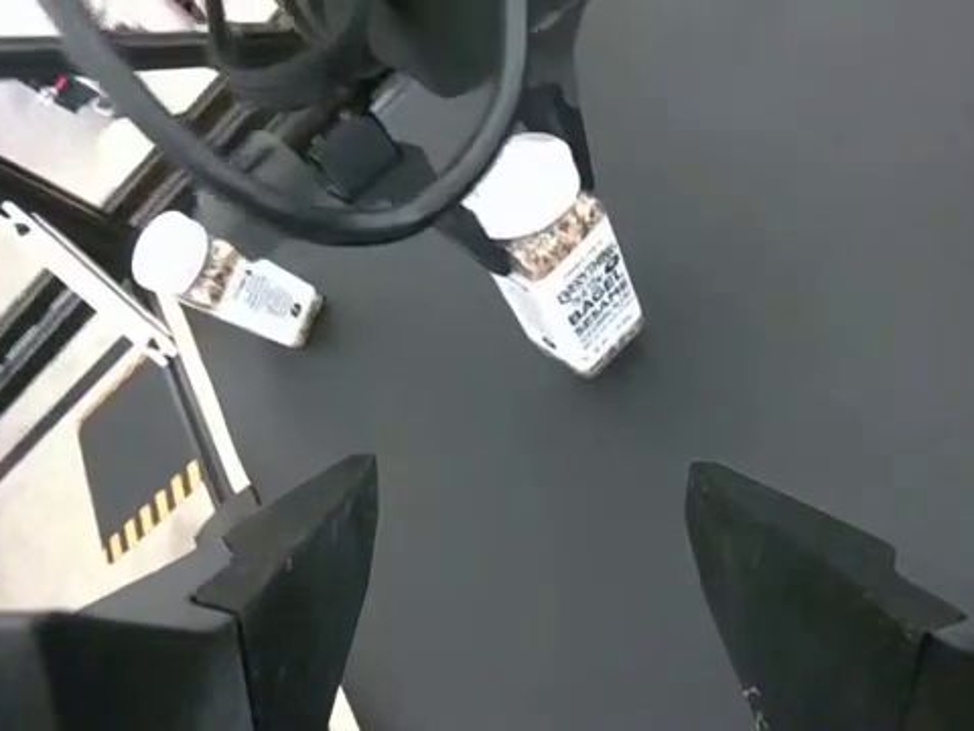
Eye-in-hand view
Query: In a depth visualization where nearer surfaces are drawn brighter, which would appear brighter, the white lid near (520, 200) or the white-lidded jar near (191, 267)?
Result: the white lid
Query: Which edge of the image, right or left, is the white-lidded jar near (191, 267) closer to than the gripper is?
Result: left
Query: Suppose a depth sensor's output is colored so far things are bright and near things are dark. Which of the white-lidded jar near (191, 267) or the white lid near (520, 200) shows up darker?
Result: the white lid
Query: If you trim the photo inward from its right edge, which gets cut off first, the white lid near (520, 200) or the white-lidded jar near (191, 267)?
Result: the white lid
